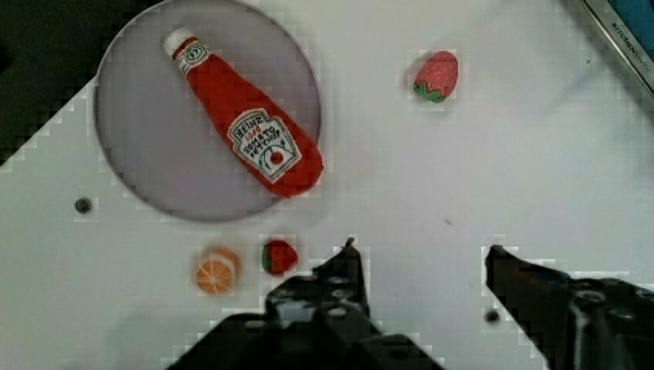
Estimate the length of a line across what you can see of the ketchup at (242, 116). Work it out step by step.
Physical span ≈ 21.6 cm
Edge pixels: (166, 40), (311, 185)
Apparent span = √((311 − 166)² + (185 − 40)²) = 205 px
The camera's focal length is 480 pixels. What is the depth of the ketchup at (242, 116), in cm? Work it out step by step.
Depth = focal length × physical span / apparent span = 480 × 21.6 / 205 = 50.6 cm
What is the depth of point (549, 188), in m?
0.555
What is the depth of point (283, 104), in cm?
53.8
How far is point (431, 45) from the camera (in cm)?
55.7
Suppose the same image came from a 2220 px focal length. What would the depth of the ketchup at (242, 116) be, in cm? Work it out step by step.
Depth = focal length × physical span / apparent span = 2220 × 21.6 / 205 = 233.9 cm
